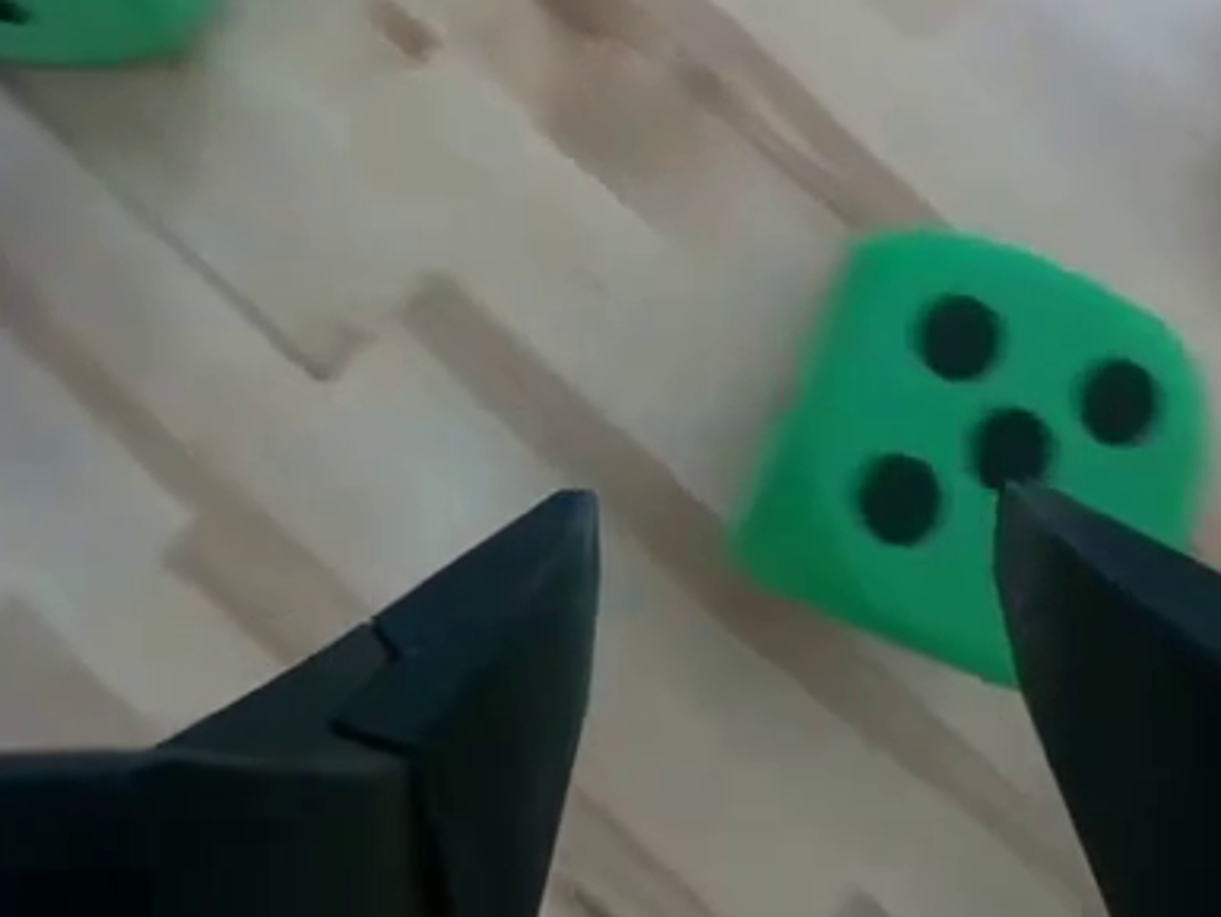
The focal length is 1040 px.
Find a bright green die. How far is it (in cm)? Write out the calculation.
Pixel: (991, 376)
Endpoints: (803, 380), (1183, 540)
Size in pixels = √((1183 − 803)² + (540 − 380)²) = 412 px
Real size ≈ 7.7 cm
Distance from the camera = focal length × real size ÷ size in pixels = 1040 × 7.7 ÷ 412 = 19.4 cm
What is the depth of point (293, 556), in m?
0.259
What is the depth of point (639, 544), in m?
0.265
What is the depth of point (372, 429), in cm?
26.5
